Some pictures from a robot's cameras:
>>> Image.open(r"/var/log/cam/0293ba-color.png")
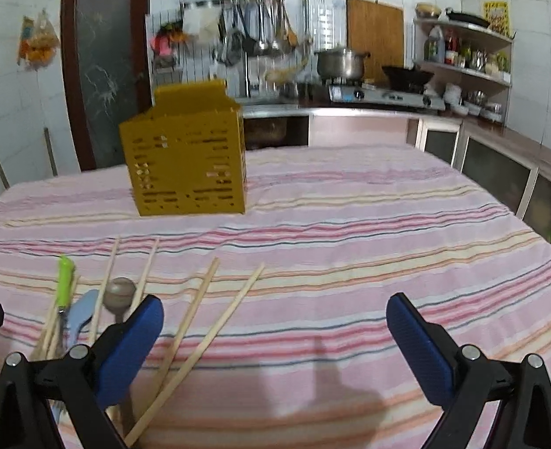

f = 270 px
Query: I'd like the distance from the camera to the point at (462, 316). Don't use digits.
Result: nineteen centimetres
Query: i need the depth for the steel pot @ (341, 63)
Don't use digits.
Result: one hundred eleven centimetres
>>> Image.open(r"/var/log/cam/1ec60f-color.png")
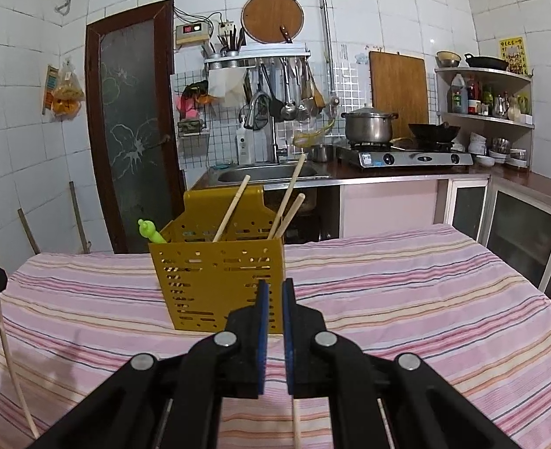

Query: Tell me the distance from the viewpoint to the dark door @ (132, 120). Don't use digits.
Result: one hundred forty-five centimetres
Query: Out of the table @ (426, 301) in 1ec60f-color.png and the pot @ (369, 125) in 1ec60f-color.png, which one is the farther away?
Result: the pot
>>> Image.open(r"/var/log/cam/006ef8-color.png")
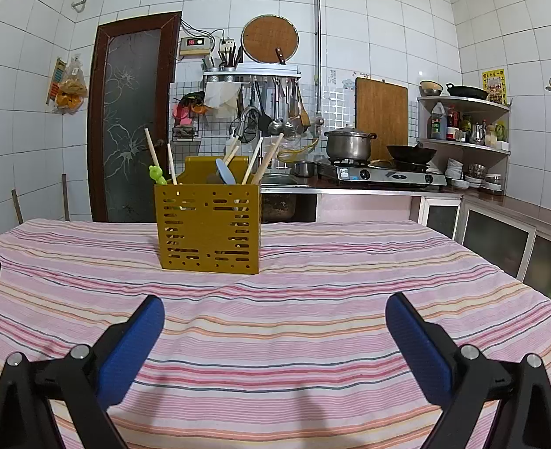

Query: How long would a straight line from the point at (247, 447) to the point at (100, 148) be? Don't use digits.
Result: one hundred ninety-five centimetres
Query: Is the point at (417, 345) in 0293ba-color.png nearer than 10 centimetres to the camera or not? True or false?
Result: true
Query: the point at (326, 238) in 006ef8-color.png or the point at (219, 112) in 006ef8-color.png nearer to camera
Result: the point at (326, 238) in 006ef8-color.png
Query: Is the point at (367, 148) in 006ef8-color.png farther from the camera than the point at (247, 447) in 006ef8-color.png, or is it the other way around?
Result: the point at (367, 148) in 006ef8-color.png
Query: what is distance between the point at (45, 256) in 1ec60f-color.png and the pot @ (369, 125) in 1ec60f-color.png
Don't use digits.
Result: one hundred thirty-four centimetres
